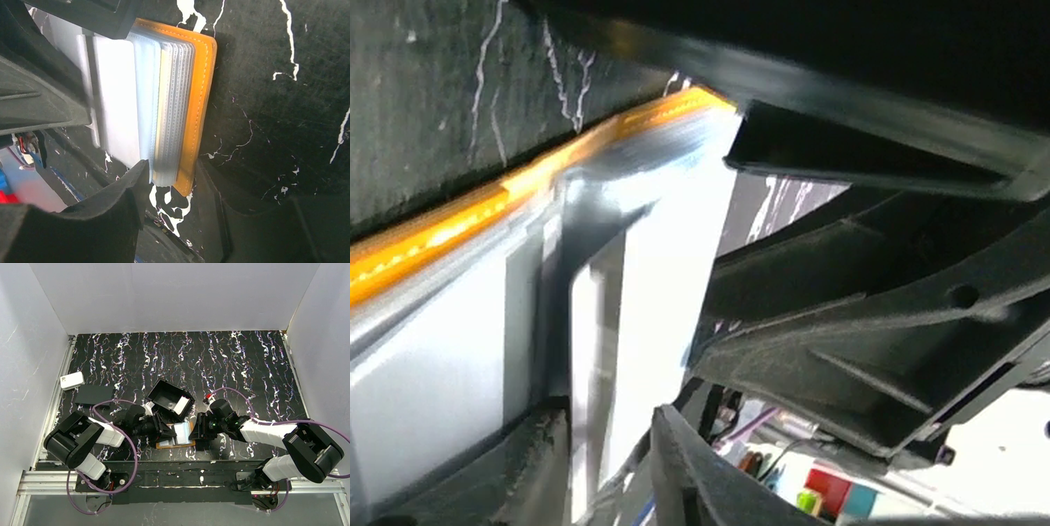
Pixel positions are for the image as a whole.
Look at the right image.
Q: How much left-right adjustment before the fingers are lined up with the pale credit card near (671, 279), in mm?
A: 16 mm to the right
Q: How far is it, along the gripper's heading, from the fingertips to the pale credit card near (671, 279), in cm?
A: 2.8 cm
